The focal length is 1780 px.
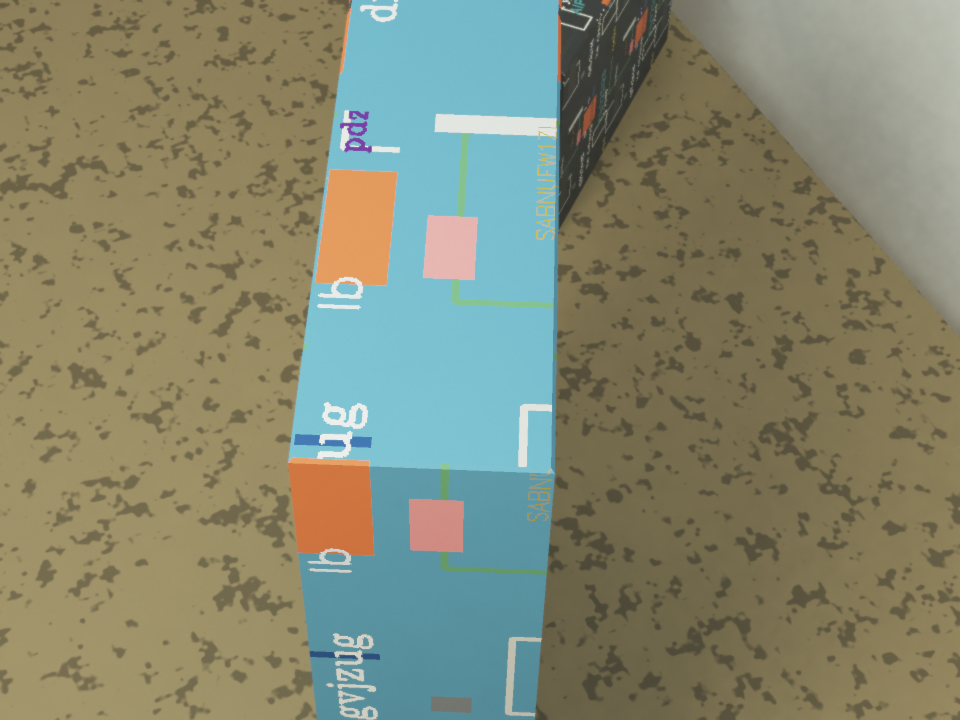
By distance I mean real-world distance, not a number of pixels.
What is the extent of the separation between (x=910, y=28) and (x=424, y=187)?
1.585 ft

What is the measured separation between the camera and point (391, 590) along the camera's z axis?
0.388 m

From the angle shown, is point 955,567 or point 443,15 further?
point 955,567

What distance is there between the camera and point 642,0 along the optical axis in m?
0.840

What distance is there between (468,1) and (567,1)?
346mm

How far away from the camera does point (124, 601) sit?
0.701 meters

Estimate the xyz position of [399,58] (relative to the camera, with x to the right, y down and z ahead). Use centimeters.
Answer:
(-1.9, -7.3, 43.0)

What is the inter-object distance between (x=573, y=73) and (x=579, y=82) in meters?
0.015

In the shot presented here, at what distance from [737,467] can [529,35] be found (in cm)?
34.9

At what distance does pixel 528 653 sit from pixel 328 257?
0.333ft

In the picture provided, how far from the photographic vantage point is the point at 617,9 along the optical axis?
800 mm

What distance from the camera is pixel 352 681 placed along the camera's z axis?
1.377 ft

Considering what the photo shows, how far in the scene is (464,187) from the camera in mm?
402

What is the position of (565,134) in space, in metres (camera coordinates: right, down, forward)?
(0.038, -0.099, 0.785)

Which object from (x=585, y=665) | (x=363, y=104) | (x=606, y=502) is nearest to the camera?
(x=363, y=104)

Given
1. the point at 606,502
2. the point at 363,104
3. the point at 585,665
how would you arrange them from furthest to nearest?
the point at 606,502, the point at 585,665, the point at 363,104

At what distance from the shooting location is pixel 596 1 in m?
0.781

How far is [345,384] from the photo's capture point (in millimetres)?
365

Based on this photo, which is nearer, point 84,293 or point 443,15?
point 443,15

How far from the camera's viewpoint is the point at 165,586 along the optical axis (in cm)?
70.6

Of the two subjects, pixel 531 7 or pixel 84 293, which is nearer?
pixel 531 7

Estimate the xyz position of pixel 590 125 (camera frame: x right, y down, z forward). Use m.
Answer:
(0.051, -0.108, 0.824)

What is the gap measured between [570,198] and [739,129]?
0.343 feet
